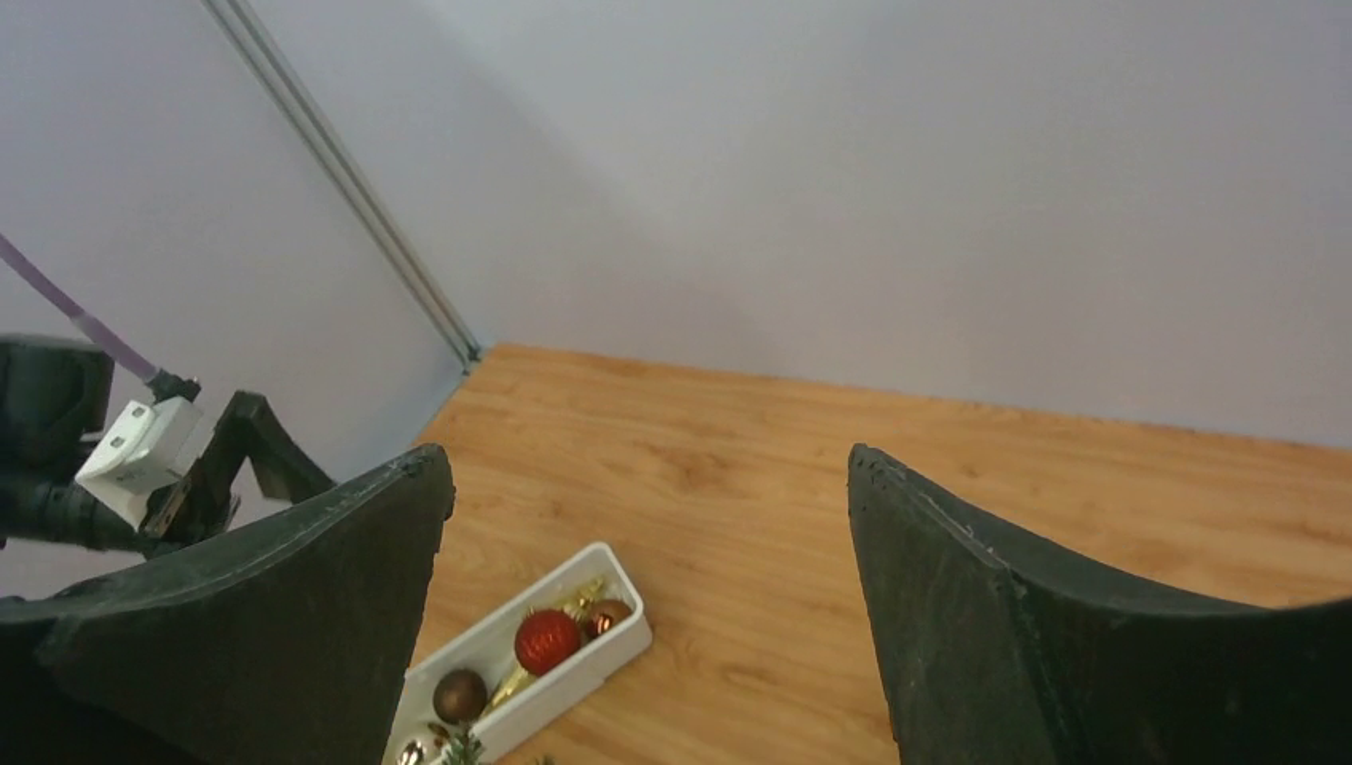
<question>Relative to the white tray located at x=475, y=652, how far left/right, up/down and forward/back is the red glitter ball located at x=547, y=633, using the camera's directions? Measure in inches.</question>
<answer>right: 3.0 in, up: 1.5 in and back: 2.0 in</answer>
<question>Please say which way the brown ball located at x=463, y=692 must be moved horizontally for it to be centred in this photo.</question>
<answer>right</answer>
<question>With the gripper fingers opening to 1 in, is the red glitter ball located at x=547, y=633 too wide to fit between them? Return a boolean.</question>
<answer>true</answer>
